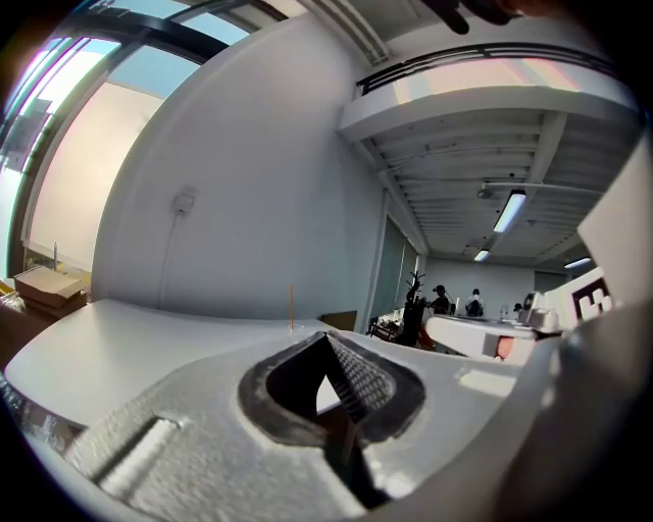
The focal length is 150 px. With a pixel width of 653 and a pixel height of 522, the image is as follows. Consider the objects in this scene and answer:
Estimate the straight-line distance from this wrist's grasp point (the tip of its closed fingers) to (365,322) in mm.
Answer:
1957

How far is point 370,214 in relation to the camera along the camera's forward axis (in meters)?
1.737

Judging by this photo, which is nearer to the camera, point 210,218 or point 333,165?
point 210,218

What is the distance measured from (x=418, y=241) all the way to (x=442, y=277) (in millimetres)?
1513

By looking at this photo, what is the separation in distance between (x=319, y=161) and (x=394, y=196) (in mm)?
1462

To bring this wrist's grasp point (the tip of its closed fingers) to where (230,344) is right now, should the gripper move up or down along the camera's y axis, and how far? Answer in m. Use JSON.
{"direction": "down", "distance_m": 0.253}

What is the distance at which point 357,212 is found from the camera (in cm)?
153.5

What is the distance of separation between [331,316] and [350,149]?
1662 mm

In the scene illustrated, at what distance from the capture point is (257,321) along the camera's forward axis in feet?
2.439

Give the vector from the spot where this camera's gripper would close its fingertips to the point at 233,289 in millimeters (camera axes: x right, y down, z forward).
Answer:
(-517, 105, 644)

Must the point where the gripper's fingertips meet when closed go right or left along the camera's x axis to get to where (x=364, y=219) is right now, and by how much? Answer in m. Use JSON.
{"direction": "right", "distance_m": 0.410}

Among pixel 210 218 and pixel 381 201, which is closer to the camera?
pixel 210 218

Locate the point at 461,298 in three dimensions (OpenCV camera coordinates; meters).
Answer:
(3.940, 1.121, 3.593)

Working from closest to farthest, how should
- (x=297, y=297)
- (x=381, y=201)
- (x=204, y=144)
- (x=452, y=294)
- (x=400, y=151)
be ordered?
(x=204, y=144) → (x=297, y=297) → (x=400, y=151) → (x=381, y=201) → (x=452, y=294)

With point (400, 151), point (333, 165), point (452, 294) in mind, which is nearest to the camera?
point (333, 165)

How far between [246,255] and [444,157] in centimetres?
219.9

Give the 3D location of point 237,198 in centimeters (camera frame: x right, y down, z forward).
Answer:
(-48.1, -33.2, 72.6)

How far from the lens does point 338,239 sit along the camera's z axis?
1.349 m

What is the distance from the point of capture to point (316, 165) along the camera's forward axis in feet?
3.564

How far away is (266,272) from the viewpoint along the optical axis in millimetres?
895

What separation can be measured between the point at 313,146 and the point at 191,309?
53.01 inches

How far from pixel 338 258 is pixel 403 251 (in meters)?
2.565

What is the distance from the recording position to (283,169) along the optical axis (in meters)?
0.895

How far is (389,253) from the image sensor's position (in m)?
2.700

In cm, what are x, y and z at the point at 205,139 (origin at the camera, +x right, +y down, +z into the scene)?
(-62.4, -62.4, 54.4)

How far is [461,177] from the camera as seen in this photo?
1.481 metres

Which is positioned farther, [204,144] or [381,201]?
[381,201]
